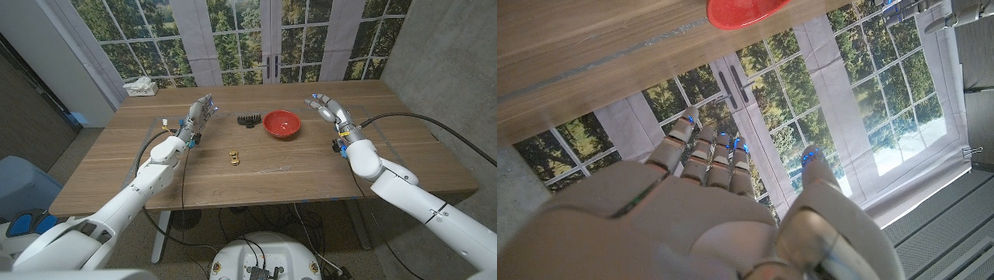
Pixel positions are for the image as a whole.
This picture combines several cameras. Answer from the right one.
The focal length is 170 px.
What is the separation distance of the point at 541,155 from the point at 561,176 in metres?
0.073

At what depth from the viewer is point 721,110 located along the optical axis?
0.604m

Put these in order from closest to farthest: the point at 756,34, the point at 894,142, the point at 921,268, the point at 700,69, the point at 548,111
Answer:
1. the point at 548,111
2. the point at 756,34
3. the point at 700,69
4. the point at 894,142
5. the point at 921,268

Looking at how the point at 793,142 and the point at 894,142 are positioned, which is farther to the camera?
the point at 894,142

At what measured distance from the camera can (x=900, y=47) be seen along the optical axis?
0.724 meters

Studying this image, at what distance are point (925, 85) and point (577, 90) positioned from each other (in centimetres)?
121.1

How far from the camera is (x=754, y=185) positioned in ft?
2.190

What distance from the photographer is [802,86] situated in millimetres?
653

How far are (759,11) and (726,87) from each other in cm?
33.4

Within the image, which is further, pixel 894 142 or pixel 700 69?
pixel 894 142

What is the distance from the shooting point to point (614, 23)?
23.5cm

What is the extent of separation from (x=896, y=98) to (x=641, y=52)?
932 mm

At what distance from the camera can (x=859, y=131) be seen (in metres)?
0.723

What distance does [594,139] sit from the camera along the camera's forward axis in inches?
21.33

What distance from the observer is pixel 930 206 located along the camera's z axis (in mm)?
1477

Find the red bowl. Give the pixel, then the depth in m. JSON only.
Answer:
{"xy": [739, 11], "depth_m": 0.264}

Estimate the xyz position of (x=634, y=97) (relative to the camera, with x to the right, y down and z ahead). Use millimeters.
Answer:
(-359, -141, 545)

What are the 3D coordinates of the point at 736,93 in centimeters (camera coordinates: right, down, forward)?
(-4.2, -16.9, 60.7)
